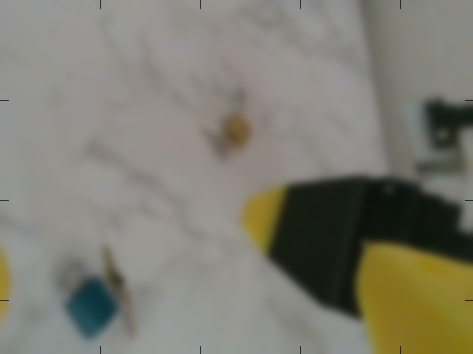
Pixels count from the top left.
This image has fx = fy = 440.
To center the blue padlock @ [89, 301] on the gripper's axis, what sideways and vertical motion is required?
2.1 inches left, 5.1 inches down
